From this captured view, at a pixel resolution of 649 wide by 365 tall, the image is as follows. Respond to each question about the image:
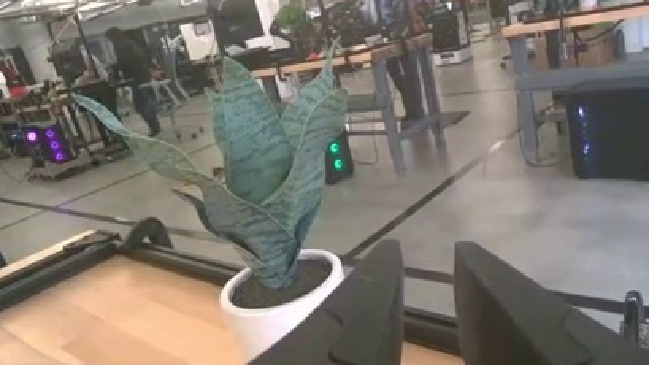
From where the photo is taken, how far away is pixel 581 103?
2.704 metres

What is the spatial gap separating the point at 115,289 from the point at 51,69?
5068 millimetres

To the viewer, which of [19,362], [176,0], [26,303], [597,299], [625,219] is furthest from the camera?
[176,0]

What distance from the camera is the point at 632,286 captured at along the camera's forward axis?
1.763m

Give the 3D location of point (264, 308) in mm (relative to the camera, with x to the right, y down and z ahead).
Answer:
(-41, 89, 369)

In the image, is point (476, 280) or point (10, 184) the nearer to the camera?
point (476, 280)

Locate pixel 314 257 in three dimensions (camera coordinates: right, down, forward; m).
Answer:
(-0.006, 0.061, 0.417)

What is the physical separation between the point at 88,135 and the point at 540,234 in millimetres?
4462

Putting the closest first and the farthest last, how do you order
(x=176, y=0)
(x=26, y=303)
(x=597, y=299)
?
(x=26, y=303)
(x=597, y=299)
(x=176, y=0)

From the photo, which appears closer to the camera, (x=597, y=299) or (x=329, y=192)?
(x=597, y=299)

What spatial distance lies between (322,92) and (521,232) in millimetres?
2278

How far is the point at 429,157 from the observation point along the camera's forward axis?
3.744 m

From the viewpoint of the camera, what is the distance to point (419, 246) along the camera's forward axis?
2503 mm

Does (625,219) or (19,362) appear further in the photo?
(625,219)

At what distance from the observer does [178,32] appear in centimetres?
511.0

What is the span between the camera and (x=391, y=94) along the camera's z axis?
11.899 feet

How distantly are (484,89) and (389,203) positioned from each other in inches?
63.22

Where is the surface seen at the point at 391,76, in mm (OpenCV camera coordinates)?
(508, -789, 3802)

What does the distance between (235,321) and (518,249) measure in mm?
2078

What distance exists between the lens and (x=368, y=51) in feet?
11.602

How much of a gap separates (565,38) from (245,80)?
3395mm

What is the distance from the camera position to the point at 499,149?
3.600m

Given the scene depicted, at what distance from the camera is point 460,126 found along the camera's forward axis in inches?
158.50
